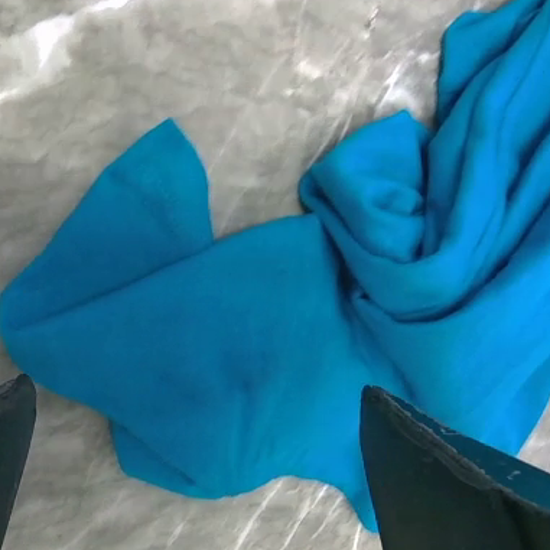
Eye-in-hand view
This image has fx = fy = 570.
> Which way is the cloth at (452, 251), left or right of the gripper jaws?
For the cloth at (452, 251), it's right.
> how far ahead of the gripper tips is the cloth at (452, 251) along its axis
Approx. 5.8 cm.
